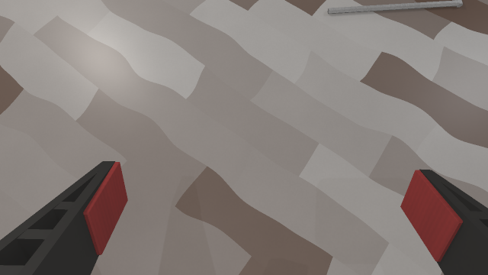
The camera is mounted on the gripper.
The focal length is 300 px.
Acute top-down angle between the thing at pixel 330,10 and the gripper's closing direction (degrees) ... 4°
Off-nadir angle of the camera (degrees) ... 20°
